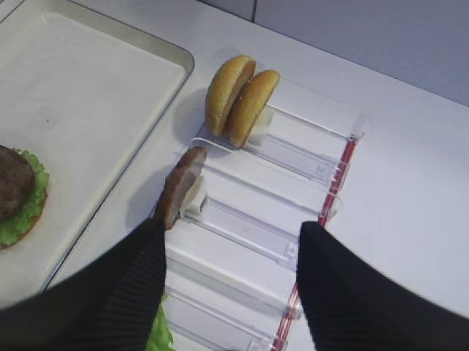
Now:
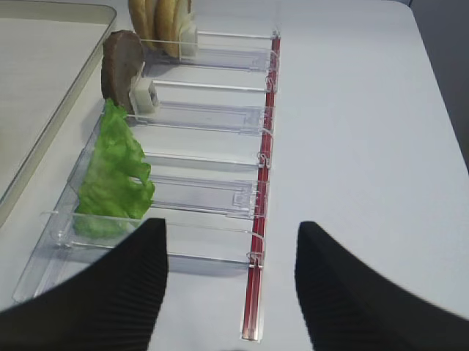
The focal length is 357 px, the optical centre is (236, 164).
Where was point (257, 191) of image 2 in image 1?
[273, 347]
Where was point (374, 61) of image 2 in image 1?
[446, 209]
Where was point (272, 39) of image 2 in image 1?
[348, 140]
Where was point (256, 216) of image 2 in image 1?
out of view
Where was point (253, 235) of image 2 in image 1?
out of view
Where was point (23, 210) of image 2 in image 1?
hidden
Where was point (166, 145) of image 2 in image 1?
[202, 254]
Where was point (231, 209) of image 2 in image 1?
out of view
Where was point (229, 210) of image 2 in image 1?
out of view
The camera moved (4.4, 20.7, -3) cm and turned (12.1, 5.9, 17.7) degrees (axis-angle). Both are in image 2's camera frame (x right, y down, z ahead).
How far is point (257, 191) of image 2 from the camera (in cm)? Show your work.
Match in image 1: (273, 347)
Lens distortion: small
Corrected for the turn = (273, 347) rotated by (-12.1, -5.9, -17.7) degrees = (312, 433)
Disparity in y = 433 - 191 = 242 px
Pixels from centre = 433 - 164 = 269 px
Depth = (focal length * move down - pixels from centre * move ahead) / disparity = (357 * 20.7 - 269 * (-3)) / 242 = (7389.9 - (-807)) / 242 = 8196.9 / 242 = 33.9 cm
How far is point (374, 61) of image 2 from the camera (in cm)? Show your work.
Match in image 1: (446, 209)
Lens distortion: small
Corrected for the turn = (446, 209) rotated by (-12.1, -5.9, -17.7) degrees = (420, 222)
Disparity in y = 222 - 61 = 161 px
Pixels from centre = 222 - 164 = 58 px
Depth = (focal length * move down - pixels from centre * move ahead) / disparity = (357 * 20.7 - 58 * (-3)) / 161 = (7389.9 - (-174)) / 161 = 7563.9 / 161 = 47.0 cm
